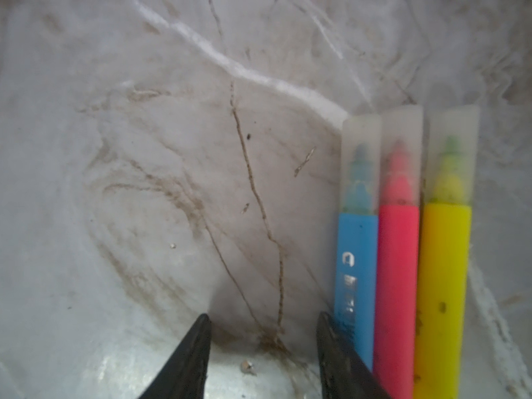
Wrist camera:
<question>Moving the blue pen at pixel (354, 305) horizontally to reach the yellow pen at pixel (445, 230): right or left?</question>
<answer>Right.</answer>
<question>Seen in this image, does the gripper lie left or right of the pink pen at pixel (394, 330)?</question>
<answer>Left.</answer>
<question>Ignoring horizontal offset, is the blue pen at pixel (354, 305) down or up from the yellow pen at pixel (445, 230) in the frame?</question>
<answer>Down.</answer>
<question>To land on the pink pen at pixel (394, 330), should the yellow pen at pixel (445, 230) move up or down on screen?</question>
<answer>Down.</answer>
